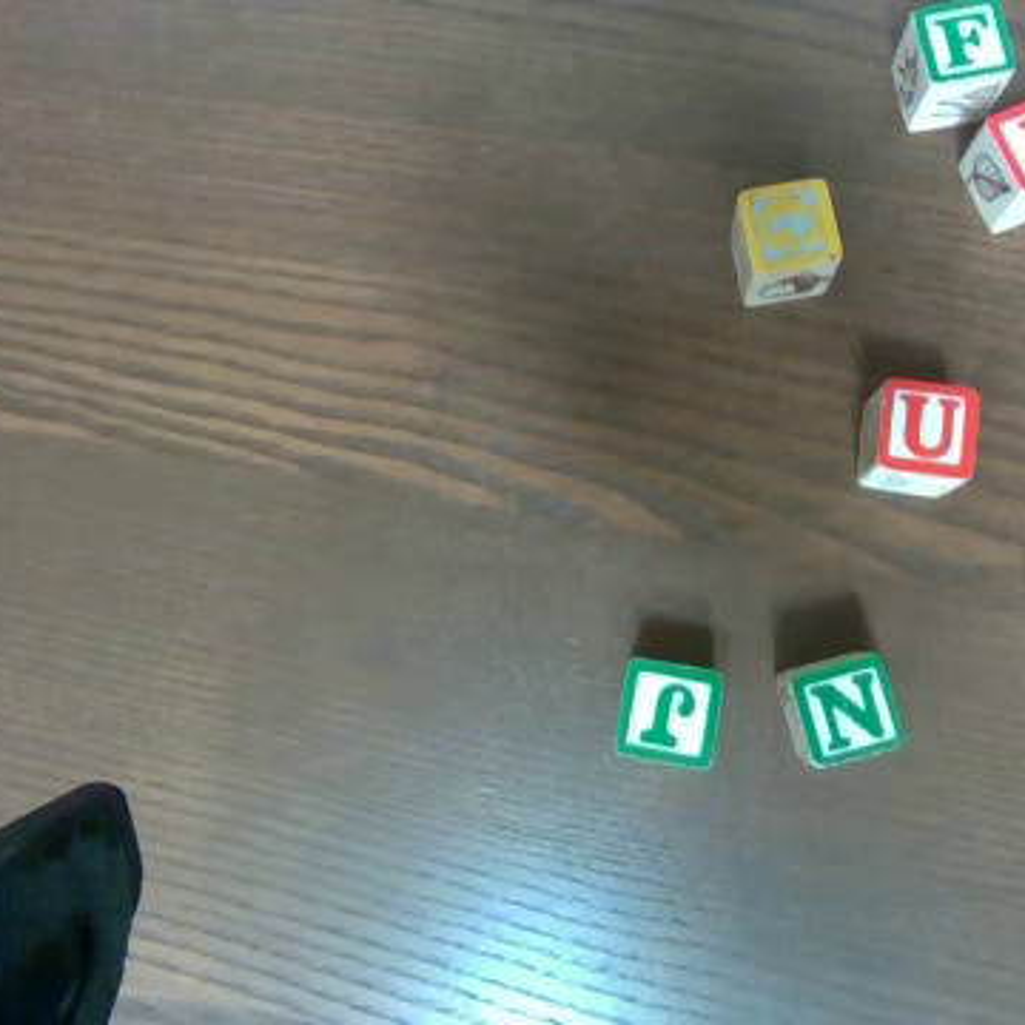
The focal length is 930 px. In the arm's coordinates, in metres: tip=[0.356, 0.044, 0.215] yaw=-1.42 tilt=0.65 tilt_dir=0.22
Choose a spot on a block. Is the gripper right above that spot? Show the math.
Block: at (955, 52)
Going straight down, the gripper lands at: (607, 740)
Offset right in the picture ≈ 0.120 m
Offset up in the picture ≈ 0.232 m
Picture right, in the arm's axes = (cos(yaw), sin(yaw)) = (cos(-1.42), sin(-1.42)) = (0.150, -0.989)
Picture up, in the arm's axes = (-sin(yaw), cos(yaw)) = (0.989, 0.150)
Move = offset right · picture right + offset up · picture up = 0.120 · (0.150, -0.989) + 0.232 · (0.989, 0.150) = (0.247, -0.084) m
New position = tip + move = (0.356, 0.044) + (0.247, -0.084) = (0.603, -0.040) m
Distance to move = √(0.247² + (-0.084)²) = 0.261 m
Lined up (within 0.02 m)? 0.261 ≥ 0.02, so no
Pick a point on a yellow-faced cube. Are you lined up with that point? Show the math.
Yellow-faced cube: at (784, 226)
Going straight down, the gripper lands at: (607, 740)
Offset right in the picture ≈ 0.059 m
Offset up in the picture ≈ 0.168 m
Picture right, in the arm's axes = (cos(yaw), sin(yaw)) = (cos(-1.42), sin(-1.42)) = (0.150, -0.989)
Picture up, in the arm's axes = (-sin(yaw), cos(yaw)) = (0.989, 0.150)
Move = offset right · picture right + offset up · picture up = 0.059 · (0.150, -0.989) + 0.168 · (0.989, 0.150) = (0.175, -0.033) m
New position = tip + move = (0.356, 0.044) + (0.175, -0.033) = (0.531, 0.011) m
Distance to move = √(0.175² + (-0.033)²) = 0.178 m
Lined up (within 0.02 m)? 0.178 ≥ 0.02, so no
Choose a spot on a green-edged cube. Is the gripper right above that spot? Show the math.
Green-edged cube: at (670, 693)
Going straight down, the gripper lands at: (607, 740)
Offset right in the picture ≈ 0.020 m
Offset up in the picture ≈ 0.015 m
Picture right, in the arm's axes = (cos(yaw), sin(yaw)) = (cos(-1.42), sin(-1.42)) = (0.150, -0.989)
Picture up, in the arm's axes = (-sin(yaw), cos(yaw)) = (0.989, 0.150)
Move = offset right · picture right + offset up · picture up = 0.020 · (0.150, -0.989) + 0.015 · (0.989, 0.150) = (0.018, -0.018) m
New position = tip + move = (0.356, 0.044) + (0.018, -0.018) = (0.374, 0.026) m
Distance to move = √(0.018² + (-0.018)²) = 0.025 m
Lined up (within 0.02 m)? 0.025 ≥ 0.02, so no
